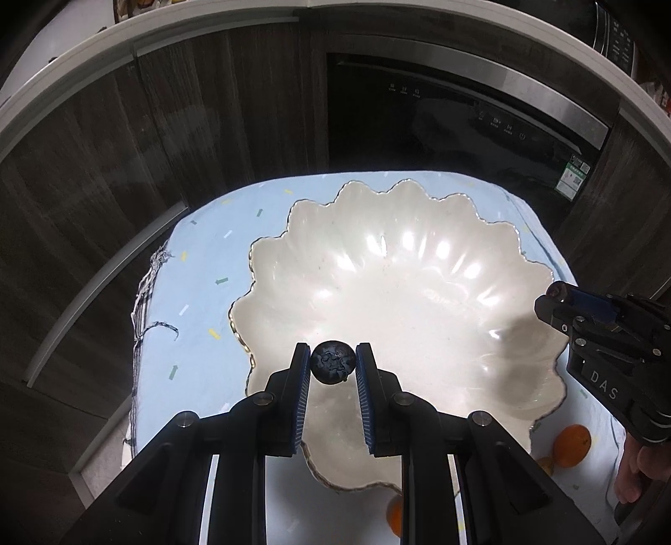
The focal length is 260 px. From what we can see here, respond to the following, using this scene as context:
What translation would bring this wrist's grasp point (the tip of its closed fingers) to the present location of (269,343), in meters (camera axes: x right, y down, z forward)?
(-0.045, 0.007, 0.052)

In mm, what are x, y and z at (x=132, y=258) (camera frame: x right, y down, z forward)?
(-386, -56, 389)

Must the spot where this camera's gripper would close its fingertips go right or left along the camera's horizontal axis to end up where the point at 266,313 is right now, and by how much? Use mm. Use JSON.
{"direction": "left", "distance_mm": 50}

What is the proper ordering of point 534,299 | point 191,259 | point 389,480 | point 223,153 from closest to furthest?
1. point 389,480
2. point 534,299
3. point 191,259
4. point 223,153

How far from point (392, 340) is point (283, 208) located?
218 millimetres

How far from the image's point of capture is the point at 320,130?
1.927 ft

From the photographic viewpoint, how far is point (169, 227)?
42.7 centimetres

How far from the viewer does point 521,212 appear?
1.018 ft

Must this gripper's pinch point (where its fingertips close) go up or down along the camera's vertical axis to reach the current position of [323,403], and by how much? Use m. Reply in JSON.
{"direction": "down", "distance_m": 0.052}

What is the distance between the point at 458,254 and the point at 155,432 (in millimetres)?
352

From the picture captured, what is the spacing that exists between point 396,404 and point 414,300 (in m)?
0.18

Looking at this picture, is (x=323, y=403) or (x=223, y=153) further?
(x=223, y=153)

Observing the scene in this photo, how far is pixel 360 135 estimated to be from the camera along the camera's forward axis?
0.54 metres

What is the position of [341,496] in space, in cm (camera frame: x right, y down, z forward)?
(0.8, 16.4, 15.1)

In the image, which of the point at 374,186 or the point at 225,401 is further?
the point at 374,186

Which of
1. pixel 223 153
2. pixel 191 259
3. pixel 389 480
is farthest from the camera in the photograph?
pixel 223 153

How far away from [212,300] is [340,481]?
0.687 ft

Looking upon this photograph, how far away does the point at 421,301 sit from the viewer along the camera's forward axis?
241 millimetres

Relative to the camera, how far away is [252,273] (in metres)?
0.19

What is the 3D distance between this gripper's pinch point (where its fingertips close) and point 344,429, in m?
0.08

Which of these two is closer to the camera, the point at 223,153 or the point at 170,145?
the point at 170,145

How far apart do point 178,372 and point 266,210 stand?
227 millimetres

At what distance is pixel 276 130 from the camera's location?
19.96 inches

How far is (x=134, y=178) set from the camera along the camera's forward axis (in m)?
0.32

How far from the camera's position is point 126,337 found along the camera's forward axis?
44.8 centimetres

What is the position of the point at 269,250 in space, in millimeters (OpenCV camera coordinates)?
(-51, -30, 210)

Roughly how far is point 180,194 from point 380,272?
413mm
